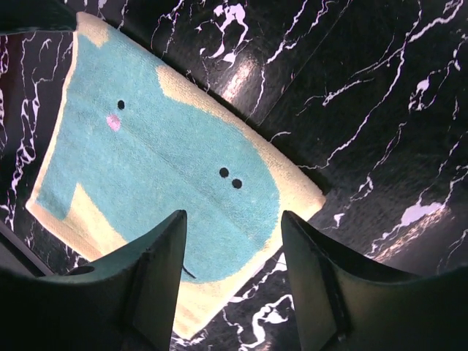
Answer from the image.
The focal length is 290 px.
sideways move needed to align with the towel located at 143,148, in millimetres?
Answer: left 82
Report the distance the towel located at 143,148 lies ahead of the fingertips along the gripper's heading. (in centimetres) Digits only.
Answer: 10.6
